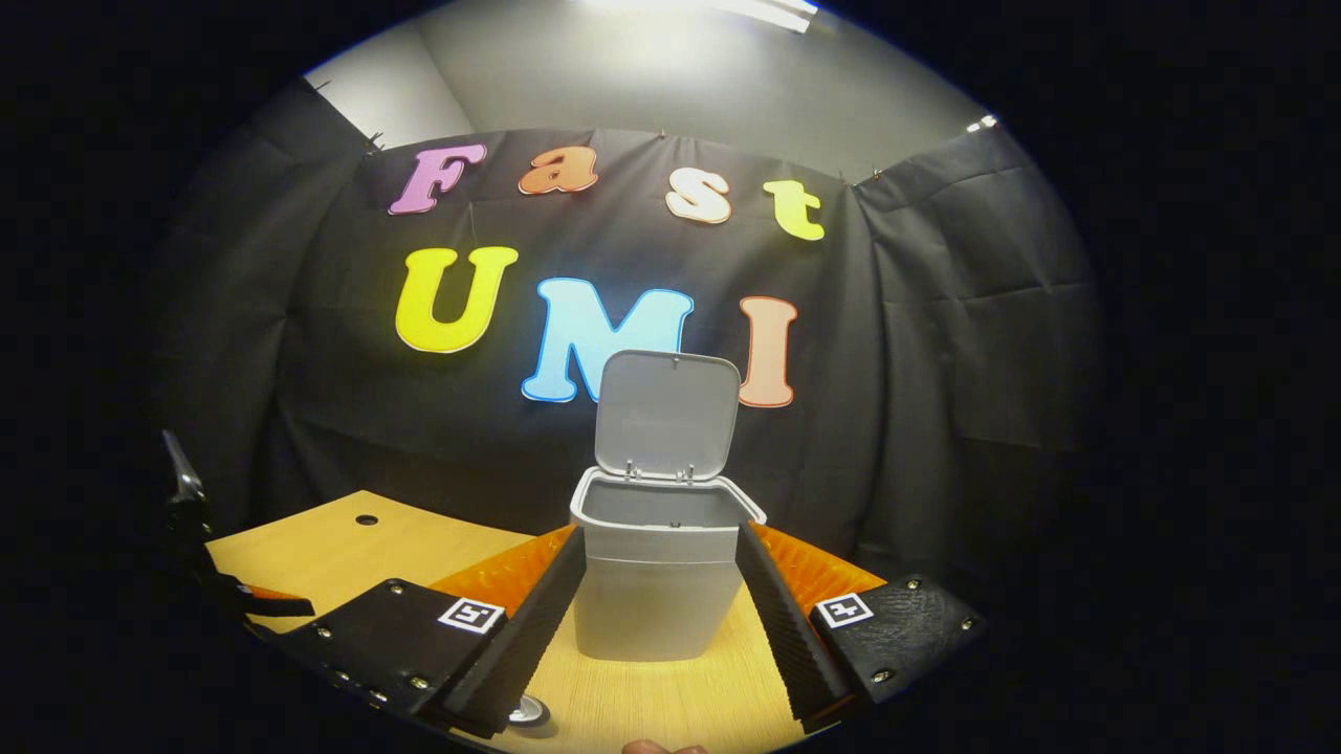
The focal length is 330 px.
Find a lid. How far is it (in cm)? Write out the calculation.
Pixel: (667, 391)
Edges: (598, 408), (733, 422)
Apparent size = √((733 - 598)² + (422 - 408)²) = 136 px
Physical size ≈ 19.0 cm
Distance from the camera = focal length · physical size / apparent size = 330 · 19.0 / 136 = 46.1 cm
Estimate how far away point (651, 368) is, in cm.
42.9
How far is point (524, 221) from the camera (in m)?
0.669
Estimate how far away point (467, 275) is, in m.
0.627
